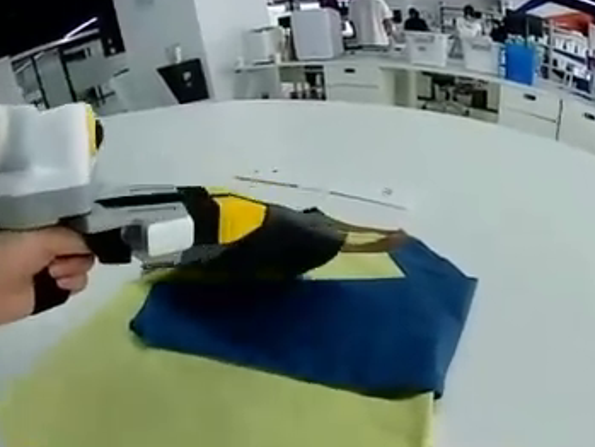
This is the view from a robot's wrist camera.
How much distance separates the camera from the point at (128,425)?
22.5 centimetres
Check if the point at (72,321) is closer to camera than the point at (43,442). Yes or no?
no
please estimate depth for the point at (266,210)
25.3 centimetres
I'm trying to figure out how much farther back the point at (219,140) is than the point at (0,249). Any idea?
69.0 centimetres
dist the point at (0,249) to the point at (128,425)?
17.0 centimetres
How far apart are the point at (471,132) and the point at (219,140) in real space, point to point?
61.2 centimetres
